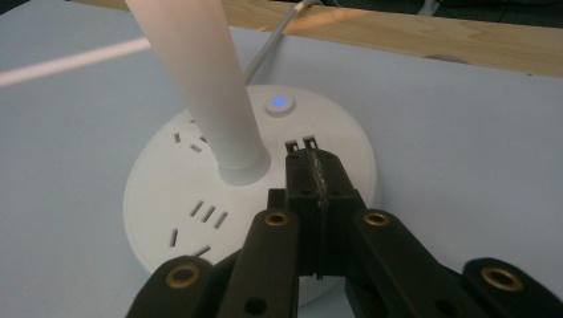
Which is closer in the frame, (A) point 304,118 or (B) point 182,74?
(B) point 182,74

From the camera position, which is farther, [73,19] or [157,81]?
[73,19]

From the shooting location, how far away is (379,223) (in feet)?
0.230

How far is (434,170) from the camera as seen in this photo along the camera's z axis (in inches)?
5.89

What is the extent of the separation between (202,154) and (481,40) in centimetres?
25.8

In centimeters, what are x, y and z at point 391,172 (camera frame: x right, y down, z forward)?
(5.8, 0.8, 15.2)

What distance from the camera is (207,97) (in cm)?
9.1

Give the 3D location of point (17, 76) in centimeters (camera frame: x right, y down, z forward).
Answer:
(-25.9, -8.1, 28.2)

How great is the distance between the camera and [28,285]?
0.142m

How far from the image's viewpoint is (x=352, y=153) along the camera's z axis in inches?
5.02

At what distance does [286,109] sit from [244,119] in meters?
0.046

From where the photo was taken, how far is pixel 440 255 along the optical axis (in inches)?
4.86

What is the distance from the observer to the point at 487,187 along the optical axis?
14.0 centimetres

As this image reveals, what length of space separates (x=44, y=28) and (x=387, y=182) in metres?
0.433

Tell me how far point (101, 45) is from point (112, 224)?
228mm

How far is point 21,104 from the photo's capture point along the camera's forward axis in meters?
0.249

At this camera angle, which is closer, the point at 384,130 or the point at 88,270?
the point at 88,270

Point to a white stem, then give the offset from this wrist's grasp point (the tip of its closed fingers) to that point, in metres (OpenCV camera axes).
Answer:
(213,85), offset (-0.029, -0.029, -0.025)
